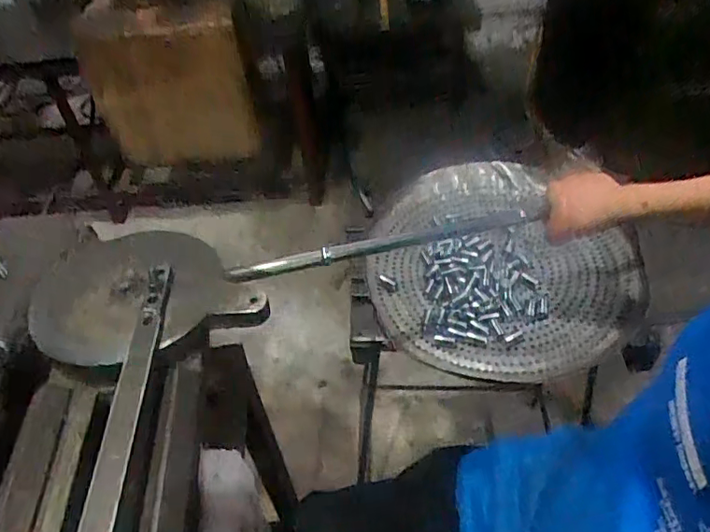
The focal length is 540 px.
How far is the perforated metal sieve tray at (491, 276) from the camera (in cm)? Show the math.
Edge pixels: (364, 271), (644, 271)
Real size: about 41.5 cm
Size in the image = 644 - 364 = 280 px
Depth = focal length * real size / size in the image = 540 * 41.5 / 280 = 80.0 cm
